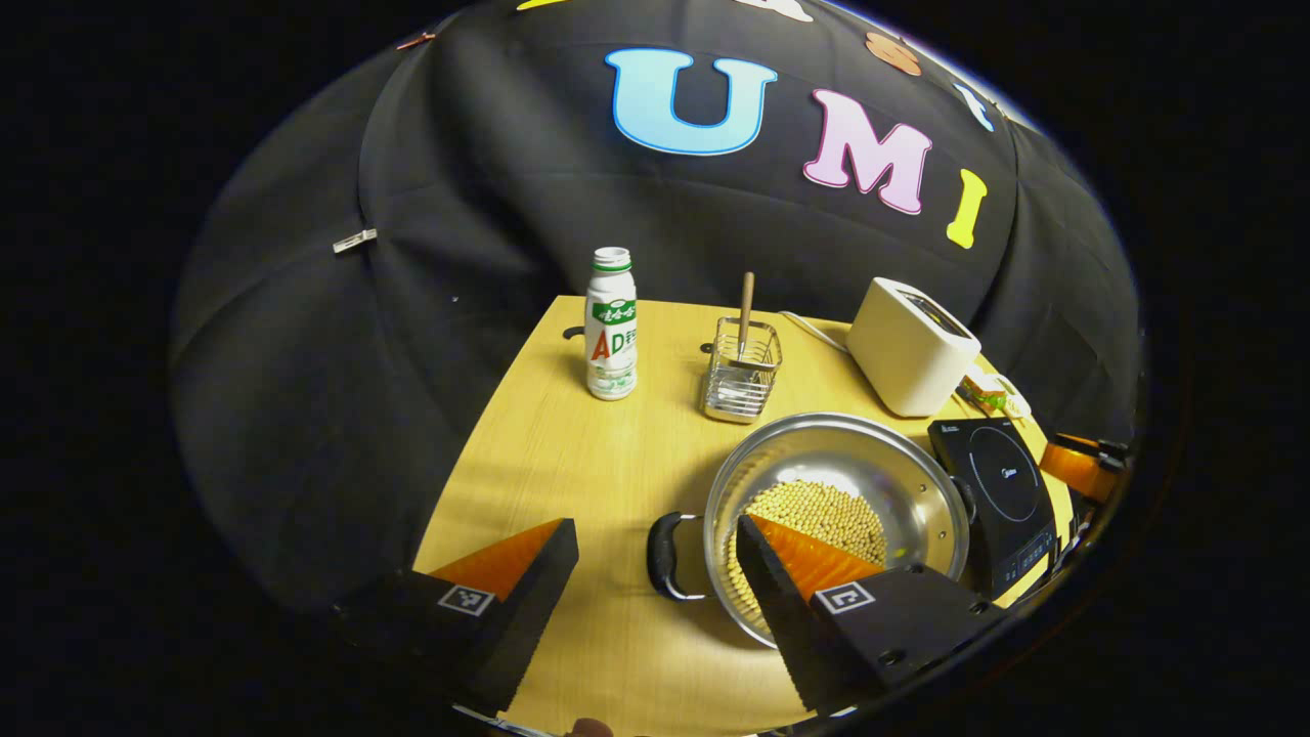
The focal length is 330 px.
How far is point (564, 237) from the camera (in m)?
0.580
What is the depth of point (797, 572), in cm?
9.1
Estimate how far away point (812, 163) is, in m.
0.488
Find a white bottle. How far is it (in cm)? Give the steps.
Position in the image: (611, 290)
Endpoints: (584, 323), (636, 323)
Apparent size = 636 - 584 = 52 px
Actual size ≈ 5.3 cm
Distance from the camera = focal length × actual size / apparent size = 330 × 5.3 / 52 = 33.6 cm
